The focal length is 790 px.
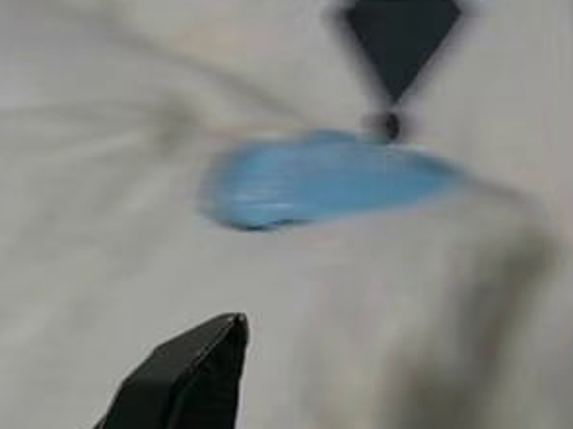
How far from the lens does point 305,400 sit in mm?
213

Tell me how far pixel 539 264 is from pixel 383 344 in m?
0.094

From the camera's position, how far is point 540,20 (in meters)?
0.357

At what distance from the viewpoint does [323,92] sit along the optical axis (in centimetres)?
36.7

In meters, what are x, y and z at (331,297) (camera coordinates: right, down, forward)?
(0.013, 0.024, 0.224)

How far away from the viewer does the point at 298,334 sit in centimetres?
22.2

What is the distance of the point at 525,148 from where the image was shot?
1.082 ft

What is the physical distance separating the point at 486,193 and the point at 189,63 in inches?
5.91

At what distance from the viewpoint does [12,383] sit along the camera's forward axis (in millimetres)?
259

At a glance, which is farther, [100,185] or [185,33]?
[185,33]

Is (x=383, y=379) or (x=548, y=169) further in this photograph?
(x=548, y=169)

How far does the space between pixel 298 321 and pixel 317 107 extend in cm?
15.9

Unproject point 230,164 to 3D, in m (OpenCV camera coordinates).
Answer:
(-0.019, -0.018, 0.285)

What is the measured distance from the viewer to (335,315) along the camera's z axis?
0.221 metres

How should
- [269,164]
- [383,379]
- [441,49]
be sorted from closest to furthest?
1. [383,379]
2. [269,164]
3. [441,49]

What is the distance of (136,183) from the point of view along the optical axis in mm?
294

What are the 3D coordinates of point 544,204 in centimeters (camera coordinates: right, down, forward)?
(10.7, -0.4, 31.4)

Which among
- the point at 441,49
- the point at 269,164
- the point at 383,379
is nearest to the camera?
the point at 383,379

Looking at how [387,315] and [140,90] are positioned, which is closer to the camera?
[387,315]

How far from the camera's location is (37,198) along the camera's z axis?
0.296 m

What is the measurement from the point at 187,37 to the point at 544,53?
17.1cm

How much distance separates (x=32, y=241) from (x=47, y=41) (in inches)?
3.76

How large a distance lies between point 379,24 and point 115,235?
174 mm
